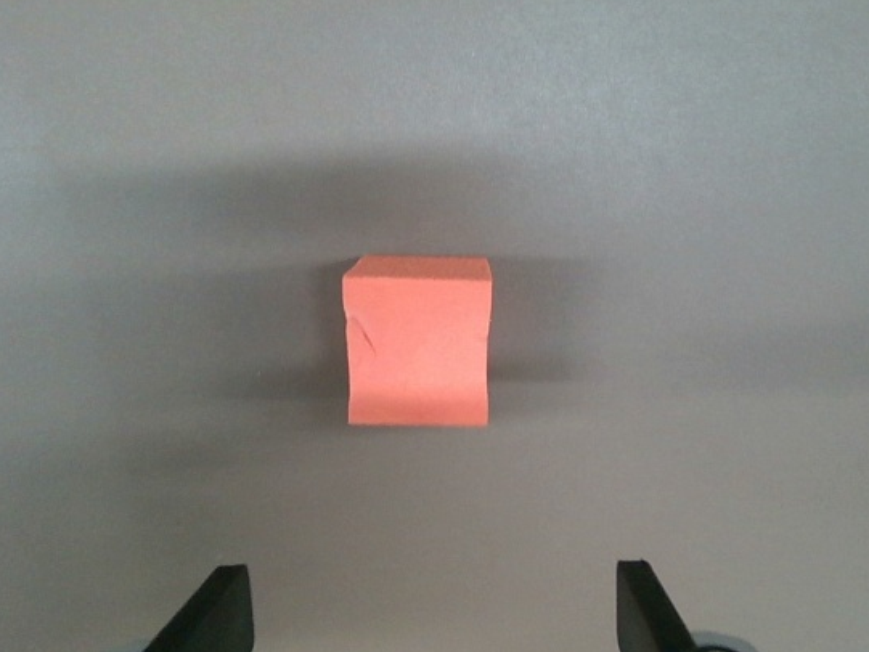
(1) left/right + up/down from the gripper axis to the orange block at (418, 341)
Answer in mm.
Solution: left by 13 mm / up by 50 mm
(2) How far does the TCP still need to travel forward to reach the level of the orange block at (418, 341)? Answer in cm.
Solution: 10.9 cm
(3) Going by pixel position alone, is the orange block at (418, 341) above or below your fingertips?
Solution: above
